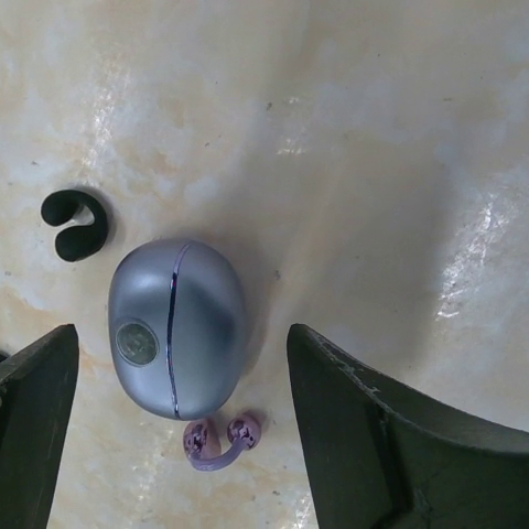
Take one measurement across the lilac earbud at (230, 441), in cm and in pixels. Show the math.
Physical span ≈ 2.8 cm
Edge pixels: (184, 447), (259, 438)
Apparent span = √((259 − 184)² + (447 − 438)²) = 76 px
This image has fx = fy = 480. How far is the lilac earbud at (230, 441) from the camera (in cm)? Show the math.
Depth = focal length × physical span ÷ apparent span = 480 × 2.8 ÷ 76 = 17.7 cm
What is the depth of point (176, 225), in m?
0.170
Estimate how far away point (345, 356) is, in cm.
11.5
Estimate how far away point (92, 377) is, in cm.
20.5
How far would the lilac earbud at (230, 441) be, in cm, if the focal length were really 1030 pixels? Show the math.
Depth = focal length × physical span ÷ apparent span = 1030 × 2.8 ÷ 76 = 37.9 cm
